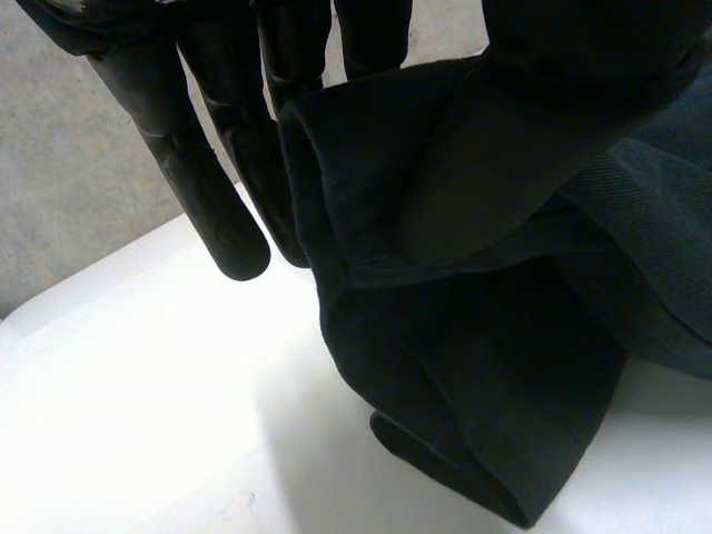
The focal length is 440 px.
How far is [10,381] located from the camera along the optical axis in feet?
1.456

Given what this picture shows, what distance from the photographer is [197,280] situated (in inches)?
18.15

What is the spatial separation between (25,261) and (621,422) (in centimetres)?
76.5

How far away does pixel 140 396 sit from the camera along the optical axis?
32.4cm

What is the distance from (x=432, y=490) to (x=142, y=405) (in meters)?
0.227

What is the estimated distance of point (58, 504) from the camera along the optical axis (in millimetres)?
263

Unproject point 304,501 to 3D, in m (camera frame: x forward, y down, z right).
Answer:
(0.201, 0.107, -0.024)

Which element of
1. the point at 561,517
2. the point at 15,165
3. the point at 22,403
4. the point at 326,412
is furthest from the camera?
the point at 15,165

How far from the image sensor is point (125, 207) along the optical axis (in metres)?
0.667

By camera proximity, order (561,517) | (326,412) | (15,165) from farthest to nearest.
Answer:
(15,165) → (326,412) → (561,517)

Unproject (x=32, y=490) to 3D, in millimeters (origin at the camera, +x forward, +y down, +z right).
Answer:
(284, 144, -212)

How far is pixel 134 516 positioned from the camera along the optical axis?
23.2cm

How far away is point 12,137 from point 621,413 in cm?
73.8

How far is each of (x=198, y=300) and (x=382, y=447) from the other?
273mm

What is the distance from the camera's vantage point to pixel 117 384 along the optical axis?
35.0cm

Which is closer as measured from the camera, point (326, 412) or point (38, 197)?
point (326, 412)

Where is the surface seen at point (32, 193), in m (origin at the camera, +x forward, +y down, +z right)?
(0.613, -0.110, -0.460)

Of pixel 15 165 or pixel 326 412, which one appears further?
pixel 15 165

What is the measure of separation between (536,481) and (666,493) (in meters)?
0.043

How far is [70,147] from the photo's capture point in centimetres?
61.0

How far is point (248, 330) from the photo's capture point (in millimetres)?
340

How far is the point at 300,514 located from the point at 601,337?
0.516 feet

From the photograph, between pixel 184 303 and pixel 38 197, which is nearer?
pixel 184 303
